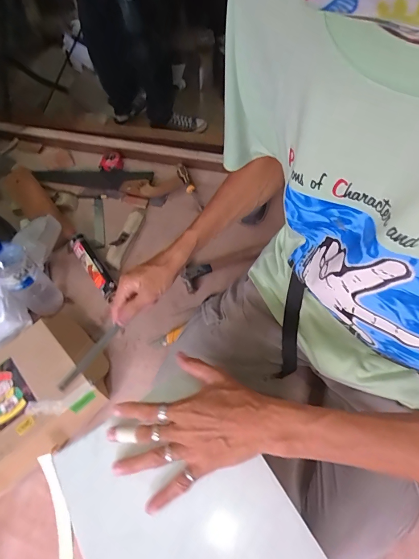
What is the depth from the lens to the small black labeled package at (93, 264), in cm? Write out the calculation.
Edges: (74, 236), (113, 296)
Real span across the line of sight ≈ 18.8 cm
Span in the image = √((113 − 74)² + (296 − 236)²) = 72 px
Focal length ≈ 330 px
Depth = focal length × real span ÷ span in the image = 330 × 18.8 ÷ 72 = 86.2 cm
